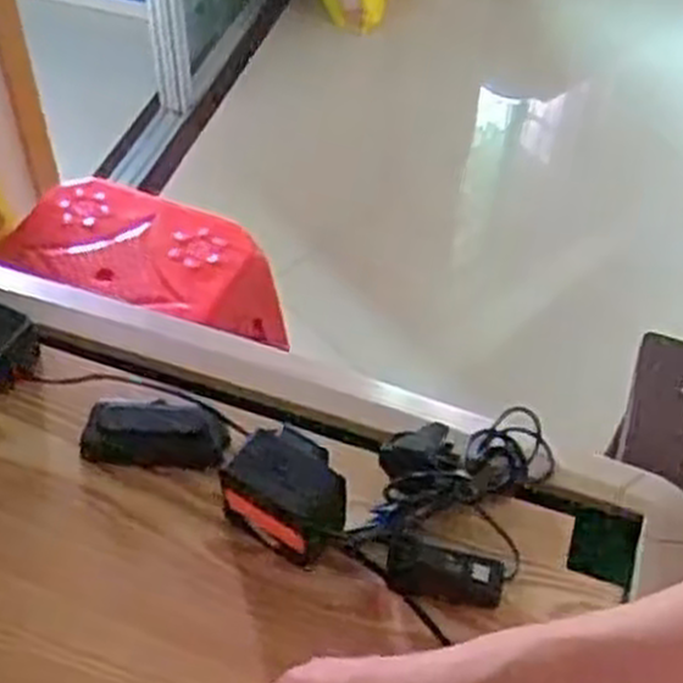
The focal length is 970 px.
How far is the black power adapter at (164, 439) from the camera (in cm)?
73.4
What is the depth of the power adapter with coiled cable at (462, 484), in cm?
71.1
